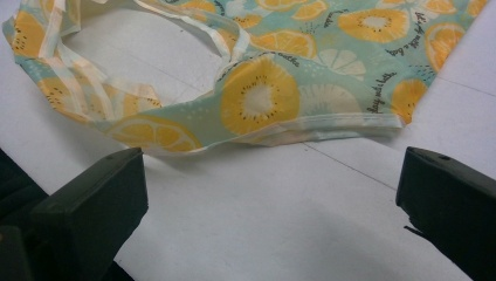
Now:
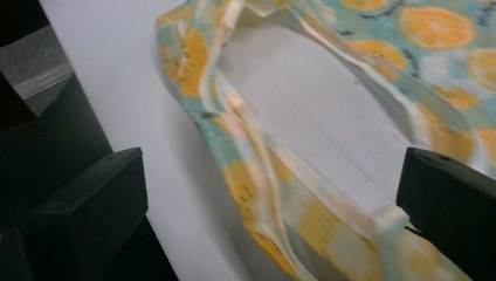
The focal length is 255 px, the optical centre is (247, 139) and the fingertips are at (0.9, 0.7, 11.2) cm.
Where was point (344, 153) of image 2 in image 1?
[173, 77]
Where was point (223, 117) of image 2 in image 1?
[45, 59]
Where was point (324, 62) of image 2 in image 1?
[157, 24]
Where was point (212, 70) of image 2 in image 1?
[54, 44]
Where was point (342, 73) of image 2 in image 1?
[171, 27]
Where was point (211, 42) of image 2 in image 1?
[45, 22]
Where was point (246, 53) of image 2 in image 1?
[95, 34]
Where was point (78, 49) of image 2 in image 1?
out of view
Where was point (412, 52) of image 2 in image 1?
[220, 1]
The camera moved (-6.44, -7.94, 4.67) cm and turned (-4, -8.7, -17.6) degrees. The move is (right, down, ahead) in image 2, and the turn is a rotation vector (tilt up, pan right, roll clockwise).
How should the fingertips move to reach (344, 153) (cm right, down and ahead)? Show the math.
In image 1: (173, 77)
Lens distortion: small
Corrected for the turn = (173, 77) rotated by (4, 8.7, 17.6) degrees = (236, 46)
Shift in x = 236 - 344 = -108 px
Pixels from centre = 236 - 247 = -11 px
Depth = (focal length * move right - pixels from centre * move ahead) / shift = (255 * (-6.44) - (-11) * 4.67) / (-108) = (-1642.2 - (-51.37)) / (-108) = -1590.83 / (-108) = 14.7 cm
Right of the camera = (x - centre x) * depth / focal length = (344 - 247) * 14.7 / 255 = 5.6 cm
Down from the camera = (y - centre y) * depth / focal length = (153 - 139) * 14.7 / 255 = 0.8 cm
Offset = (right, down, depth) - fingertips = (5.6, 0.8, 14.7) - (0.9, 0.7, 11.2) = (4.7, 0.1, 3.5) cm
Is that point where the fingertips would close? no
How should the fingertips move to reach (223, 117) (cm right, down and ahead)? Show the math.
In image 1: (45, 59)
Lens distortion: small
Corrected for the turn = (45, 59) rotated by (4, 8.7, 17.6) degrees = (129, -1)
Shift in y = -1 - 117 = -118 px
Pixels from centre = -1 - 139 = -140 px
Depth = (focal length * move down - pixels from centre * move ahead) / shift = (255 * (-7.94) - (-140) * 4.67) / (-118) = (-2024.7 - (-653.8)) / (-118) = -1370.9 / (-118) = 11.6 cm
Right of the camera = (x - centre x) * depth / focal length = (223 - 247) * 11.6 / 255 = -1.1 cm
Down from the camera = (y - centre y) * depth / focal length = (117 - 139) * 11.6 / 255 = -1.0 cm
Offset = (right, down, depth) - fingertips = (-1.1, -1.0, 11.6) - (0.9, 0.7, 11.2) = (-2.0, -1.7, 0.4) cm
Is that point where the fingertips would close? maybe
